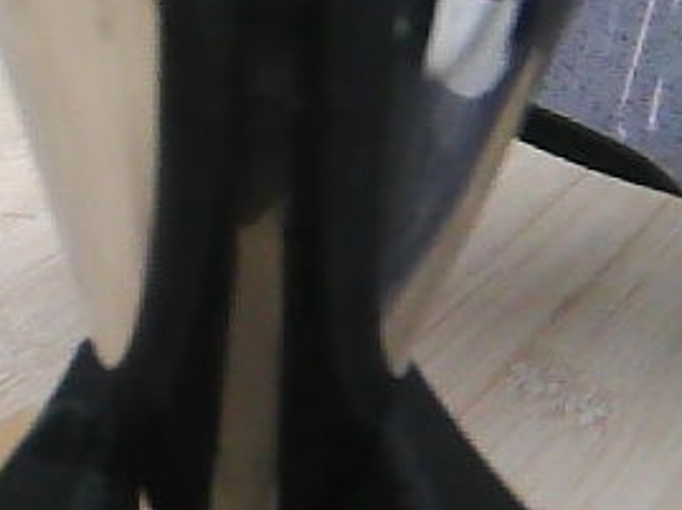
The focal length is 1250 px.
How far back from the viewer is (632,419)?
245mm

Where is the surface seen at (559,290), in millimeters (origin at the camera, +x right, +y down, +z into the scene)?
(46, 7, 274)

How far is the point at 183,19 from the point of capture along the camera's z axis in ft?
0.222

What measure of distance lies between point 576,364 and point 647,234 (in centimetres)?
5.4

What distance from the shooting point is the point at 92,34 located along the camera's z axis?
7.1 centimetres

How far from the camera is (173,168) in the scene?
0.076 m

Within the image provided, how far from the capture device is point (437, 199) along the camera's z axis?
84mm

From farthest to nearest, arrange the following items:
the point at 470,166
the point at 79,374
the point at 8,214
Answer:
1. the point at 8,214
2. the point at 79,374
3. the point at 470,166

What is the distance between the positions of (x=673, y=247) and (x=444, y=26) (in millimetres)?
233

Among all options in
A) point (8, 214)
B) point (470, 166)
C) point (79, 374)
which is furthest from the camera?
point (8, 214)

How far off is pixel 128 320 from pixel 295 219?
0.016 metres

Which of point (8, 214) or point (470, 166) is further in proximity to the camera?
point (8, 214)

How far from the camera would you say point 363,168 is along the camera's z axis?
3.05 inches

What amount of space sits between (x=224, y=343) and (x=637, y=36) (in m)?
0.369

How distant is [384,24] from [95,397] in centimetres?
4.5

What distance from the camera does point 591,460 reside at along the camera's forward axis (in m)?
0.235

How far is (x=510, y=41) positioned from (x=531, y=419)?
0.171m

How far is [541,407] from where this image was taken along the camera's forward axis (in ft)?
0.800

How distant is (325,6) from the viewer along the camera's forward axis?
67 mm

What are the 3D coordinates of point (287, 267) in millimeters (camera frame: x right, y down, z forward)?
(-3, 1, 81)

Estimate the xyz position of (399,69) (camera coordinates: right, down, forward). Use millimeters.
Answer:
(3, -11, 73)

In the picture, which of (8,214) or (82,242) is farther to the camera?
(8,214)
